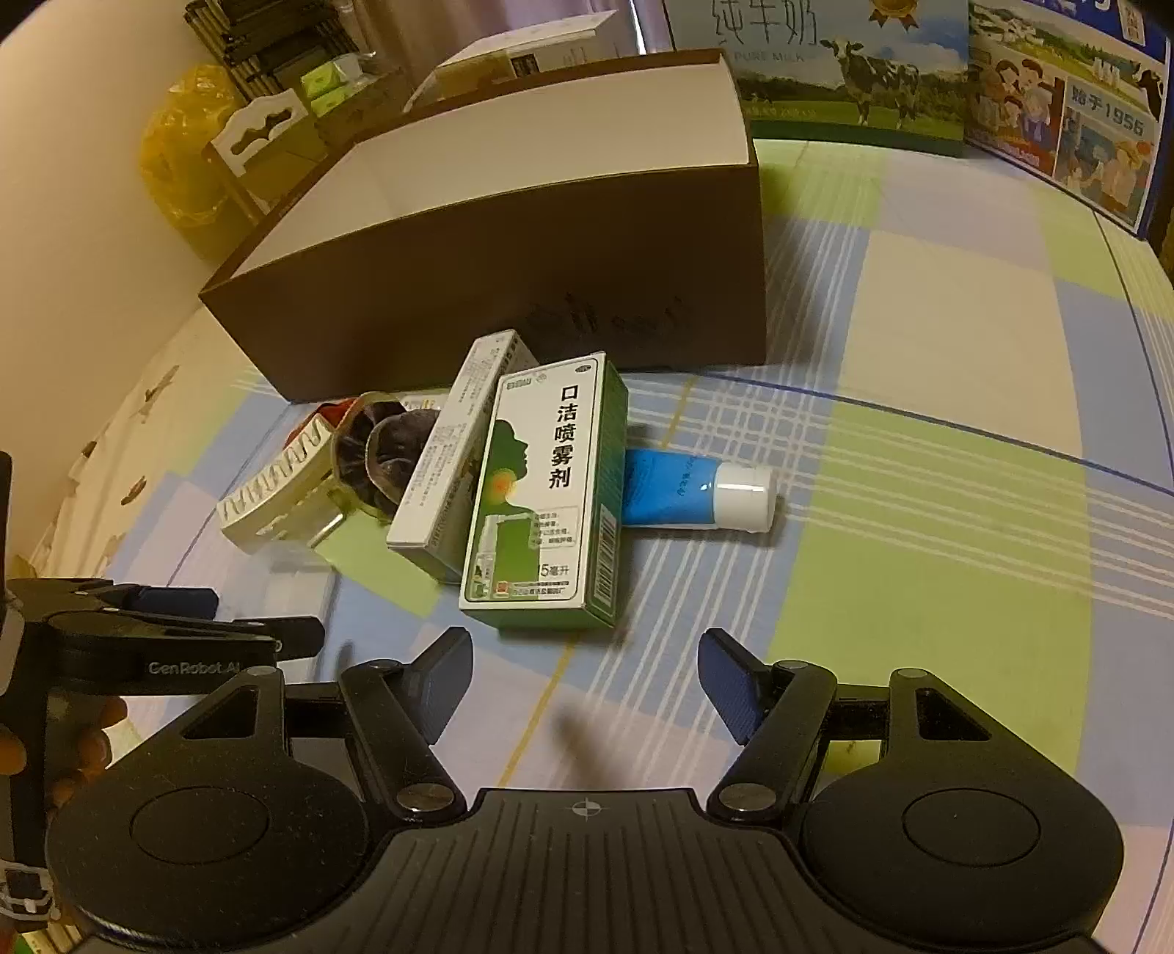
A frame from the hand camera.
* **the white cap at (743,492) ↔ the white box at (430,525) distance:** 12.9 centimeters
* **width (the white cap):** 2.5 centimeters
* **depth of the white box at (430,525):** 22.4 centimeters
